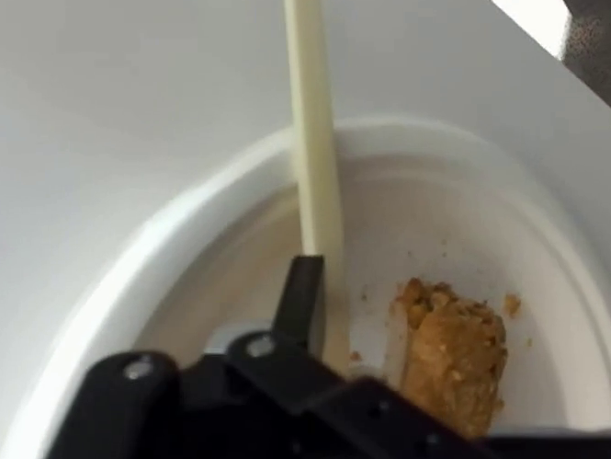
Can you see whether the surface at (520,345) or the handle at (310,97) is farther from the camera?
the surface at (520,345)
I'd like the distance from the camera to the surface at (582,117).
27 centimeters
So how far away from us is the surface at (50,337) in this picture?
15 centimeters
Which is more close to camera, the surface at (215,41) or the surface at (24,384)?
the surface at (24,384)
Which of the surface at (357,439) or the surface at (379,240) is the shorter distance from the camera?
the surface at (357,439)
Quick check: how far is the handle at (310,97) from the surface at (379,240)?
5 centimeters
